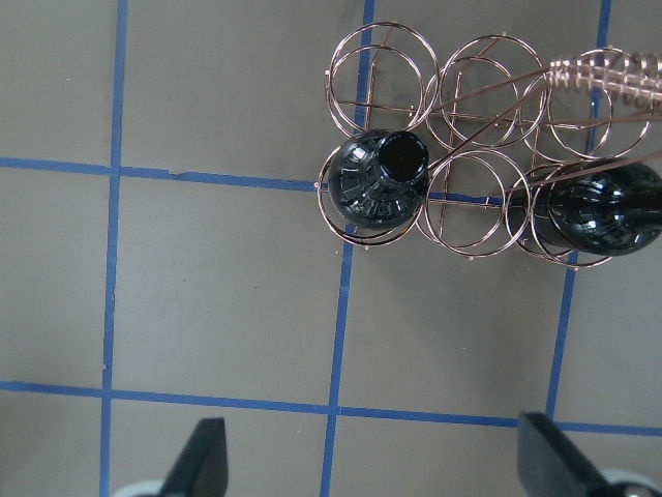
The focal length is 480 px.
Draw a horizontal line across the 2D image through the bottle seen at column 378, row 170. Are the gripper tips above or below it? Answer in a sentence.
In the 2D image, the gripper tips are below the bottle seen at column 378, row 170.
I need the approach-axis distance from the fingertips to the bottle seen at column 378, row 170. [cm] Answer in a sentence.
I'd say 9.6 centimetres.
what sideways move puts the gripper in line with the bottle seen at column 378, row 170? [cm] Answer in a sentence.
It's 1.1 centimetres to the right.
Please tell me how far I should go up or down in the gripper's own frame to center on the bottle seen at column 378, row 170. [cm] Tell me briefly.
Roughly 9.1 centimetres up.
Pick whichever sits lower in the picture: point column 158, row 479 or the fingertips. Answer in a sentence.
Point column 158, row 479 is lower in the picture.
